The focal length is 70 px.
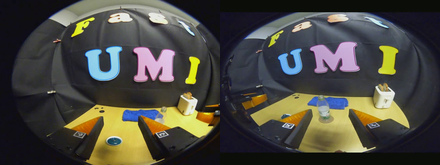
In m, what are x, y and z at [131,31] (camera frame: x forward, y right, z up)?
(0.458, 0.162, 0.500)

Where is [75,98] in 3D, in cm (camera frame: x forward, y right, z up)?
(78.6, -41.1, -21.1)

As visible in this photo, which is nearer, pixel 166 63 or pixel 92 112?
pixel 166 63

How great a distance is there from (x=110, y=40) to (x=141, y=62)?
0.34 metres

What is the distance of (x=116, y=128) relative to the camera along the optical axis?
40.8 cm

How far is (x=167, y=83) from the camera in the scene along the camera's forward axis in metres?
0.47

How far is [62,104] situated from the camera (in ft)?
2.30

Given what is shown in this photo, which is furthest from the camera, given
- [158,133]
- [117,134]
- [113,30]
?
[113,30]

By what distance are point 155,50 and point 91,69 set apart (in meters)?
0.57

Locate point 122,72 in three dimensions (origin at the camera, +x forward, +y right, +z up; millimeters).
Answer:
(575, 102, 89)

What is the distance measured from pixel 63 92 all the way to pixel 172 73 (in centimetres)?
110.9

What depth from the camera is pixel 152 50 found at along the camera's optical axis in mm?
448

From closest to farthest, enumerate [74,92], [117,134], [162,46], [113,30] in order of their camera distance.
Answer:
[117,134] < [162,46] < [113,30] < [74,92]

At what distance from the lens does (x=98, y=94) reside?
72.8 centimetres

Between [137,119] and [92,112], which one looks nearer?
[137,119]

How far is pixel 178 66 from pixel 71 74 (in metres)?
1.04

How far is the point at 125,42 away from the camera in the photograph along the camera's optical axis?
0.50 metres

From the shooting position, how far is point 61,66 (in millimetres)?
712

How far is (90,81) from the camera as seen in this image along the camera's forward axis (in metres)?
0.70

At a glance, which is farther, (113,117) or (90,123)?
(113,117)

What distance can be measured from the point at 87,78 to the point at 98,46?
14.18 inches

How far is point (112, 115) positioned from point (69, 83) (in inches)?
24.24

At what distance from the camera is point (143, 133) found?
85 millimetres
